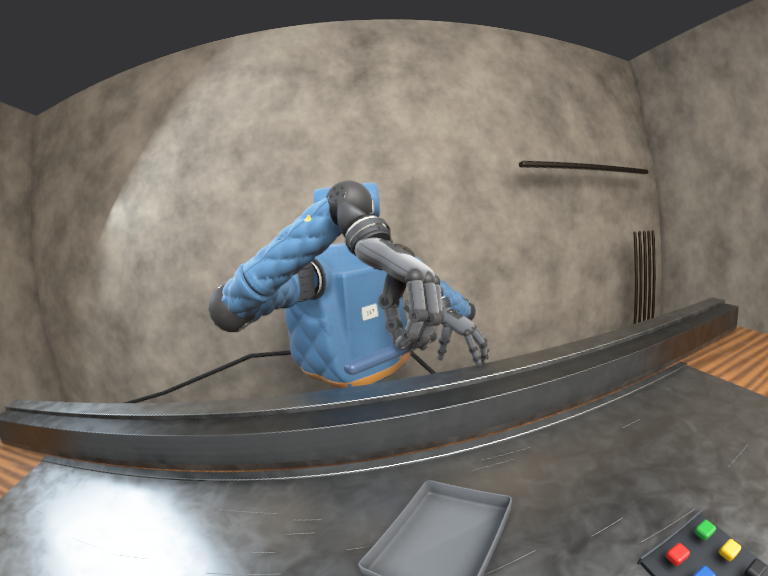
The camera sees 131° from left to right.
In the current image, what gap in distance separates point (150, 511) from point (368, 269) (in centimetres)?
87.3

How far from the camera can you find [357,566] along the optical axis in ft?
1.24

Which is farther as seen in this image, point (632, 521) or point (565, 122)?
point (565, 122)

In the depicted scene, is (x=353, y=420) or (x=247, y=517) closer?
(x=247, y=517)

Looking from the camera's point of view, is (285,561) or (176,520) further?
(176,520)

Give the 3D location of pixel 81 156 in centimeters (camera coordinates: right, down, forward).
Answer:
(-182.3, -79.3, 132.3)

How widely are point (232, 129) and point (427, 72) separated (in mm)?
1075

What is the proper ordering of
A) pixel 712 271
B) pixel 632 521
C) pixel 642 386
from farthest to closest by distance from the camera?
pixel 712 271 > pixel 642 386 > pixel 632 521

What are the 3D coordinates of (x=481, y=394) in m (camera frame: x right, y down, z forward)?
(0.221, 0.241, 0.712)

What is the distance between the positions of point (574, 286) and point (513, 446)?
1.52 meters

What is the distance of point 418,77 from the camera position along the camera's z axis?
1.55 m

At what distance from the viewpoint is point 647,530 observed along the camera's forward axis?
30.4cm

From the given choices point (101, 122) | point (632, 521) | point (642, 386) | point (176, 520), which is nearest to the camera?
point (632, 521)

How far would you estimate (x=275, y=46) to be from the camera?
142.2 cm

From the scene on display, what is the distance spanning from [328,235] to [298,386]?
136.9cm

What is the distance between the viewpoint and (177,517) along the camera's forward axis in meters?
0.46

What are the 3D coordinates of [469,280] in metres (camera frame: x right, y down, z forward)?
(0.449, -0.039, 1.721)

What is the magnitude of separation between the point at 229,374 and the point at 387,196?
1.24 metres

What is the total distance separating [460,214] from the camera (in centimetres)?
167.1

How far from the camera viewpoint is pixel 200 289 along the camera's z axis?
5.062 feet

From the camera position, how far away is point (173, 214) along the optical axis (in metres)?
1.47

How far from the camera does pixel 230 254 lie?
1.54 m

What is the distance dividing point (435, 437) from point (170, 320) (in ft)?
5.00
